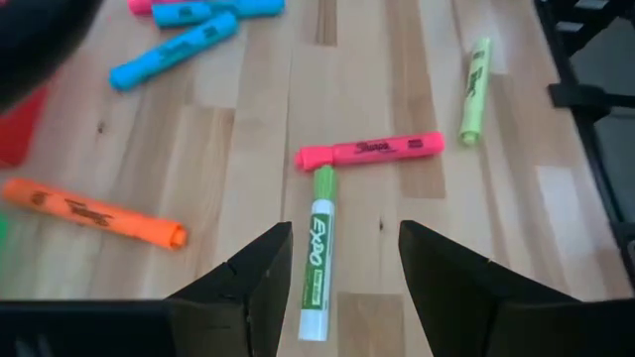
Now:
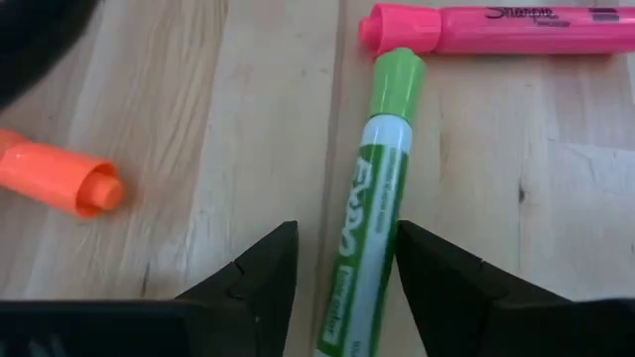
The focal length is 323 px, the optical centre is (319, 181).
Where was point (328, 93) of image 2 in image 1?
[277, 201]
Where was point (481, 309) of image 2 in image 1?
on the gripper
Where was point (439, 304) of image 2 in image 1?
on the gripper
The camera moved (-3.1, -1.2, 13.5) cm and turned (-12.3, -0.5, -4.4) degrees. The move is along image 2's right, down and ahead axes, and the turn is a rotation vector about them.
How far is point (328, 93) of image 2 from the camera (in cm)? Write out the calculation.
Match in image 1: (277, 201)
Lens distortion: small
Without the rotation = (277, 201) rotated by (12.3, 0.5, 4.4) degrees = (281, 128)
Disparity in x = 281 - 328 = -47 px
Pixels from centre = 281 - 319 = -38 px
Depth = (focal length × move right - pixels from centre × move ahead) / disparity = (323 × (-3.1) - (-38) × 13.5) / (-47) = (-1001.3 - (-513)) / (-47) = -488.3 / (-47) = 10.4 cm
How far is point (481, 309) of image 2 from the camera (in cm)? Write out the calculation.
Match in image 1: it moves with the camera, so can't triangulate
Estimated depth ≈ 6.0 cm
